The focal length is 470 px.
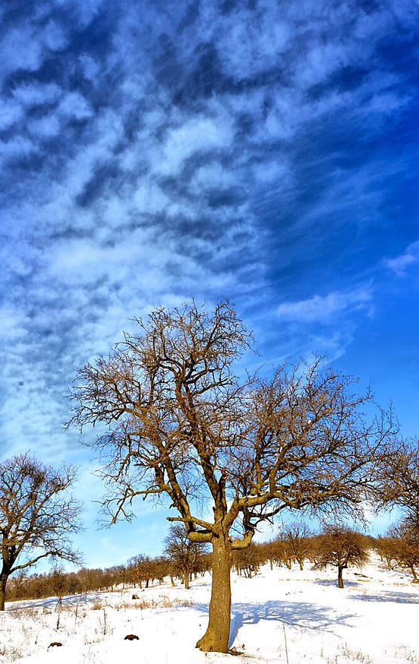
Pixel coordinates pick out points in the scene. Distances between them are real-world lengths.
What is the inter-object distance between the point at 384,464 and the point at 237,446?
178 inches

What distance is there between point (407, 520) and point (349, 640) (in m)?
13.8

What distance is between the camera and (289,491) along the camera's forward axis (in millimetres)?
13517

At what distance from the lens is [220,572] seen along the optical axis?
529 inches

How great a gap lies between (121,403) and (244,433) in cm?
384

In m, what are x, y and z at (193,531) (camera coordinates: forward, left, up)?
(14.10, 0.44, -6.03)

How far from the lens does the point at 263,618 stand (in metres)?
19.6

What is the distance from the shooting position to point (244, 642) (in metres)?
14.7

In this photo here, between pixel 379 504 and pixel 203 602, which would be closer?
pixel 379 504

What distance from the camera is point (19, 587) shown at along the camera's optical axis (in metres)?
51.7

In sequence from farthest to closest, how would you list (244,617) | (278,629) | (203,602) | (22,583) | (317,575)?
(317,575) → (22,583) → (203,602) → (244,617) → (278,629)

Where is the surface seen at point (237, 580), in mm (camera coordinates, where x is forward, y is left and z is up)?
(58214, -3468, -30990)

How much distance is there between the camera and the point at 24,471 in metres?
32.8

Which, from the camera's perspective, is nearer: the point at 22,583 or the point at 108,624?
the point at 108,624

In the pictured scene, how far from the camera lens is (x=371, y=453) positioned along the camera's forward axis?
44.1 ft

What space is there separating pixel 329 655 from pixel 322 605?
659 inches

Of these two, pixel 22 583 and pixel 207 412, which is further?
pixel 22 583

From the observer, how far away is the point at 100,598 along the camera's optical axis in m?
32.3

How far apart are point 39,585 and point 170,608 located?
42209mm

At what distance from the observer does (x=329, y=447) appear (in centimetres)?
1367

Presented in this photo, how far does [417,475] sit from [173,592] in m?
24.4

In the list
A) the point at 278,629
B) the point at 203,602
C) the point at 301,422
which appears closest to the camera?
the point at 301,422

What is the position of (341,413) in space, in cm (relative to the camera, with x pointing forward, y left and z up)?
(1358, -383, -248)
